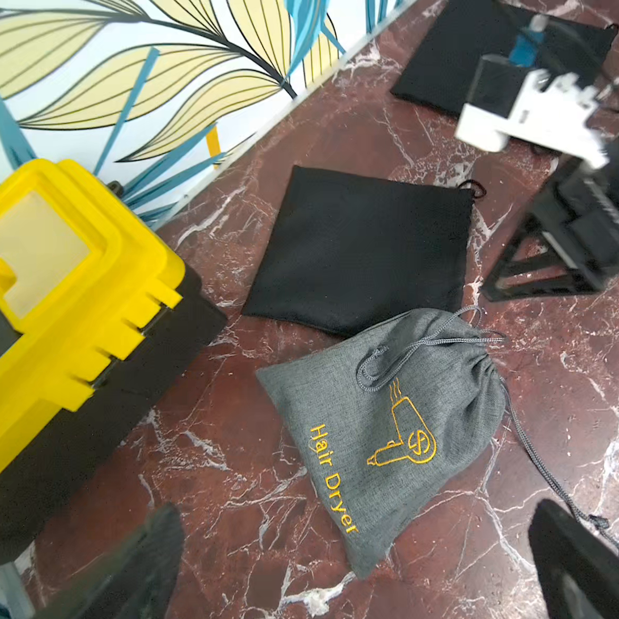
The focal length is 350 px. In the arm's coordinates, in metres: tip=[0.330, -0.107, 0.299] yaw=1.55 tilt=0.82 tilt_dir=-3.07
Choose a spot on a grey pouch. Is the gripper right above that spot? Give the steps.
Grey pouch: pixel (390, 404)
Spot straight below the gripper: (381, 473)
Error right in the image ≈ 0.009 m
Error up in the image ≈ 0.053 m
Image right, in the arm's axes = (cos(yaw), sin(yaw)) = (cos(1.55), sin(1.55)) = (0.021, 1.000)
Image up, in the arm's axes = (-sin(yaw), cos(yaw)) = (-1.000, 0.021)
Move = error right × image right + error up × image up = 0.009 × (0.021, 1.000) + 0.053 × (-1.000, 0.021) = (-0.053, 0.010) m
New position = tip + move = (0.330, -0.107) + (-0.053, 0.010) = (0.277, -0.097) m
Distance to move = √((-0.053)² + 0.010²) = 0.054 m
Lined up (within 0.02 m)? 0.054 ≥ 0.02, so no
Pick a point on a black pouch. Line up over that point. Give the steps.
Black pouch: pixel (365, 251)
Spot straight below the gripper: (381, 473)
Error right in the image ≈ -0.015 m
Error up in the image ≈ 0.233 m
Image right, in the arm's axes = (cos(yaw), sin(yaw)) = (cos(1.55), sin(1.55)) = (0.021, 1.000)
Image up, in the arm's axes = (-sin(yaw), cos(yaw)) = (-1.000, 0.021)
Move = error right × image right + error up × image up = -0.015 × (0.021, 1.000) + 0.233 × (-1.000, 0.021) = (-0.233, -0.010) m
New position = tip + move = (0.330, -0.107) + (-0.233, -0.010) = (0.097, -0.117) m
Distance to move = √((-0.233)² + (-0.010)²) = 0.233 m
Already lined up (within 0.02 m)? 0.233 ≥ 0.02, so no
